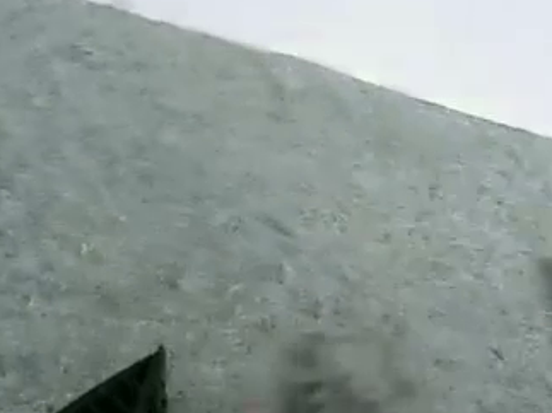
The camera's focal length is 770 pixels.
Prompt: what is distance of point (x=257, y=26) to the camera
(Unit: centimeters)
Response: ~46.6 centimeters

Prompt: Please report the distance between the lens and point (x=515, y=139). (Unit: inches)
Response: ~20.2 inches

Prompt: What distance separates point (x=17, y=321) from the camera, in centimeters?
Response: ~24.3 centimeters

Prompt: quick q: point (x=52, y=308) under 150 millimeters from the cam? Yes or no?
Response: no

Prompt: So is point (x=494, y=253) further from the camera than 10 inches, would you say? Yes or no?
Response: yes

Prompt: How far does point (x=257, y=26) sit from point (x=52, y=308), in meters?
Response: ~0.262 meters

